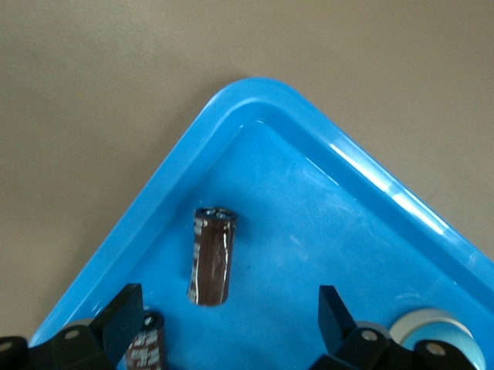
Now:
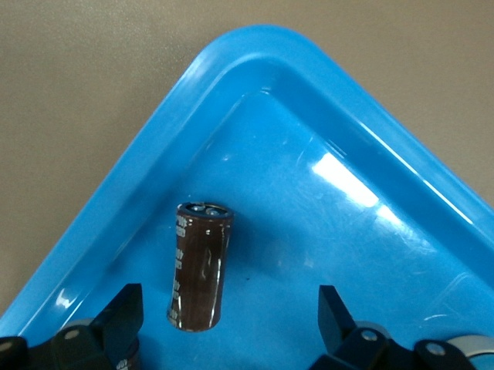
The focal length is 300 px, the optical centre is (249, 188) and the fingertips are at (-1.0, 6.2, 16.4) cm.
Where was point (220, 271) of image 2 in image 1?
[227, 261]
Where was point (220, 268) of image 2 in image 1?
[227, 259]
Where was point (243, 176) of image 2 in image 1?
[244, 185]
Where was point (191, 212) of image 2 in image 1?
[204, 215]
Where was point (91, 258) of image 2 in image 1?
[128, 252]
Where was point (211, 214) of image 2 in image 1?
[220, 217]
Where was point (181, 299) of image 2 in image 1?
[198, 282]
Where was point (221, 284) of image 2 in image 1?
[229, 270]
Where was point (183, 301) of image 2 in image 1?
[199, 284]
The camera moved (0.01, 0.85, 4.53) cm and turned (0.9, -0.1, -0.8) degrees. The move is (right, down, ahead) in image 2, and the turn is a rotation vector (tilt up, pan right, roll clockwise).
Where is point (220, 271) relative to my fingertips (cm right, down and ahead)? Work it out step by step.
Match in image 1: (227, 261)
Lens distortion: small
With the camera's turn undone = (227, 261) rotated by (-0.9, 0.1, 0.8) degrees = (226, 266)
Disparity in x = 226 − 220 = 6 px, too small to triangulate
Estimated depth ≈ 14.9 cm
Right of the camera = (x − centre x) × depth / focal length = (220 − 249) × 14.9 / 300 = -1.4 cm
Down from the camera = (y − centre y) × depth / focal length = (271 − 188) × 14.9 / 300 = 4.1 cm
Offset = (right, down, depth) − fingertips = (-1.4, 4.1, 14.9) − (-1.0, 6.2, 16.4) = (-0.4, -2.1, -1.5) cm
Would the fingertips close on that exact spot? no
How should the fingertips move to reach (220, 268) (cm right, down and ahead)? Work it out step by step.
Match in image 1: (227, 259)
Lens distortion: small
With the camera's turn undone = (227, 259) rotated by (-0.9, 0.1, 0.8) degrees = (226, 264)
Disparity in x = 226 − 220 = 6 px, too small to triangulate
Estimated depth ≈ 14.8 cm
Right of the camera = (x − centre x) × depth / focal length = (220 − 249) × 14.8 / 300 = -1.4 cm
Down from the camera = (y − centre y) × depth / focal length = (268 − 188) × 14.8 / 300 = 3.9 cm
Offset = (right, down, depth) − fingertips = (-1.4, 3.9, 14.8) − (-1.0, 6.2, 16.4) = (-0.4, -2.3, -1.6) cm
Would the fingertips close on that exact spot? no
